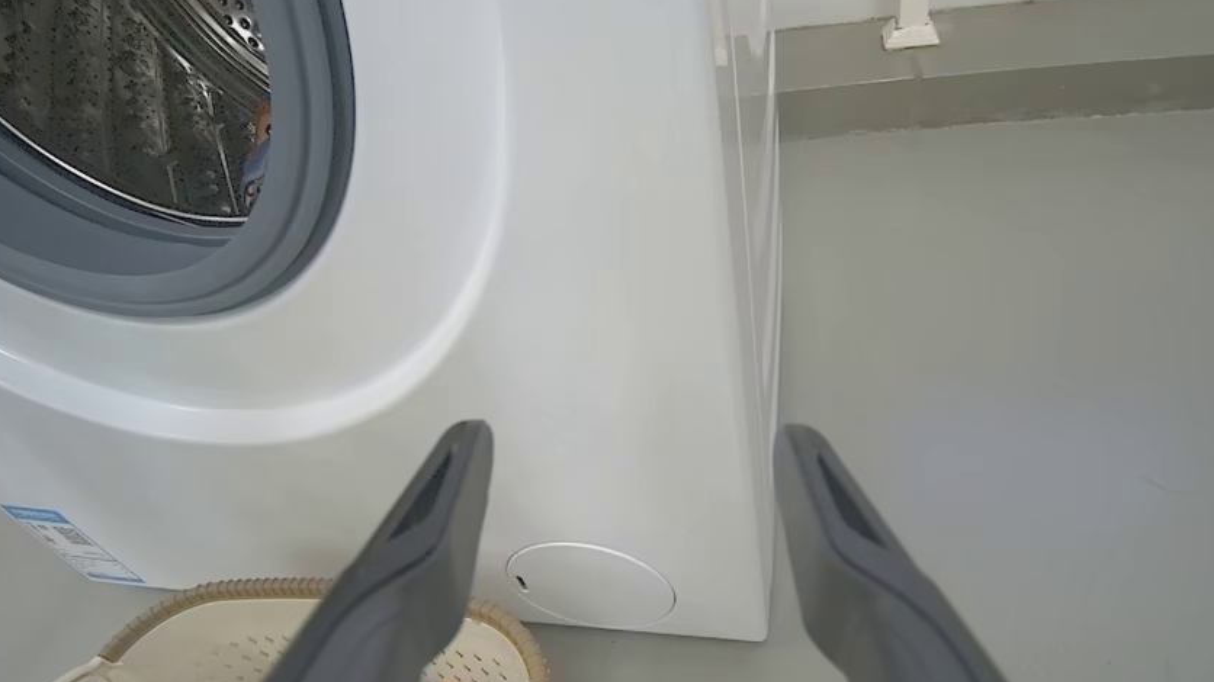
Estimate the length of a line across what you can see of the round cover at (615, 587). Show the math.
True span ~ 9.9 cm
Edge pixels: (511, 577), (675, 593)
Span in pixels = sqrt((675 - 511)**2 + (593 - 577)**2) = 165 px
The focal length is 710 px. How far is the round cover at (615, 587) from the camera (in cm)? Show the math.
Distance from the camera = focal length * true span / span in pixels = 710 * 9.9 / 165 = 42.6 cm
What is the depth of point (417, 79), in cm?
24.8
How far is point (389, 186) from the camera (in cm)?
28.2
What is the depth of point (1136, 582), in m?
0.437
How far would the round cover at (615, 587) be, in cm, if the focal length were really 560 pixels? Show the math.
Distance from the camera = focal length * true span / span in pixels = 560 * 9.9 / 165 = 33.6 cm
